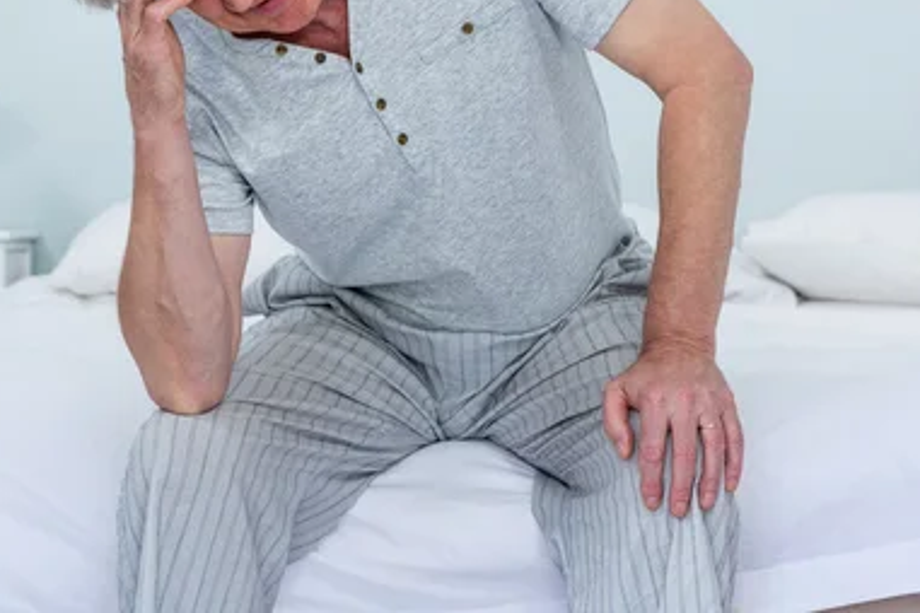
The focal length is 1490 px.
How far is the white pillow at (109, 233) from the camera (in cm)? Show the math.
Opposite edges: (51, 270), (293, 249)
Real span ≈ 39.3 cm
Apparent span = √((293 - 51)² + (270 - 249)²) = 243 px
Distance from the camera = focal length · real span / apparent span = 1490 · 39.3 / 243 = 241.0 cm
